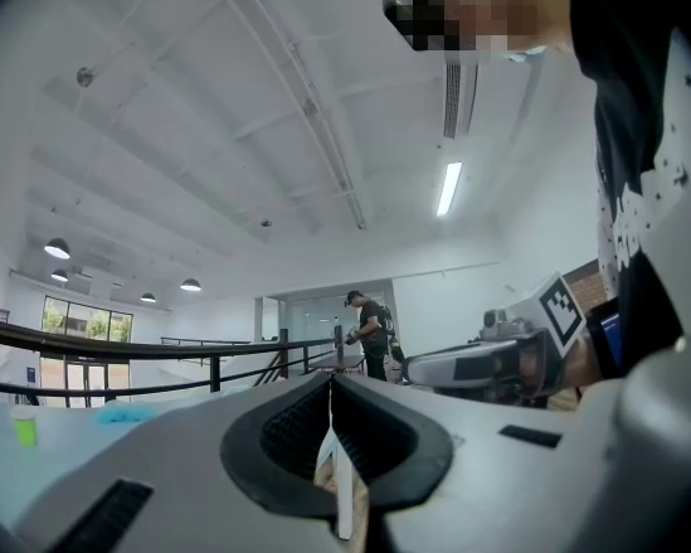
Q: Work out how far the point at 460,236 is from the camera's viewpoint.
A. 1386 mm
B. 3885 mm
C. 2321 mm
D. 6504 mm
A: B
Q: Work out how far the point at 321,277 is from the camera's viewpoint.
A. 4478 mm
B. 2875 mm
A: A
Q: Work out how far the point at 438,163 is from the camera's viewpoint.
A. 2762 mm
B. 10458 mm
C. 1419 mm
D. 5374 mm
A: A
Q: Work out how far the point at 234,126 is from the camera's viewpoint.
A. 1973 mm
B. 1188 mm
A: A
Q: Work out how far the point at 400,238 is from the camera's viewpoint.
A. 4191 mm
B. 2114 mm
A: A
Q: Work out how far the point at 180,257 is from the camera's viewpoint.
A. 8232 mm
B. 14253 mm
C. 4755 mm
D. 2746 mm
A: C
